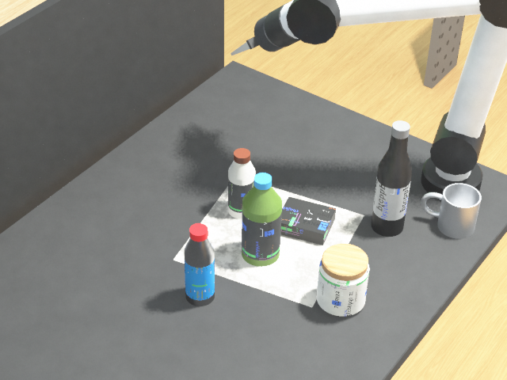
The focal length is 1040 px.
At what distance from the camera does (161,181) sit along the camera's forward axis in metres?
2.001

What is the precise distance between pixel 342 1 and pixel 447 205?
1.374ft

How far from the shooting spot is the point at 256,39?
6.126 feet

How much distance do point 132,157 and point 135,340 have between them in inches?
18.84

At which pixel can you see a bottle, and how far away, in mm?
(393, 184), 1814 mm

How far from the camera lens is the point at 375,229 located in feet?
6.229

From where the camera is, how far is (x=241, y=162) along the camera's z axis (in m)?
1.848

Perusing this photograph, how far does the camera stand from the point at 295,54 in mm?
3805

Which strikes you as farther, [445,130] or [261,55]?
[261,55]

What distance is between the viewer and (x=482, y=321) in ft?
9.253

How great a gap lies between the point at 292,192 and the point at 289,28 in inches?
14.36

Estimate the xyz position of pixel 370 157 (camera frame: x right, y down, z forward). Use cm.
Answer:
(23.3, -6.4, 206.8)

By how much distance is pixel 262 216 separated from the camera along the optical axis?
68.96 inches

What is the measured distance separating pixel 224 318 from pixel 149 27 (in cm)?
65.4

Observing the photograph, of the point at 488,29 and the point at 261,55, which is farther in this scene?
the point at 261,55

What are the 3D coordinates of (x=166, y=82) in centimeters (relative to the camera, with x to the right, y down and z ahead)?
(-18.4, -22.8, 220.0)

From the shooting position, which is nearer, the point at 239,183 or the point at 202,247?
the point at 202,247

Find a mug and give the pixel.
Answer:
[455, 210]

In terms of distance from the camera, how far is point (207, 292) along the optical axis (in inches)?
68.40
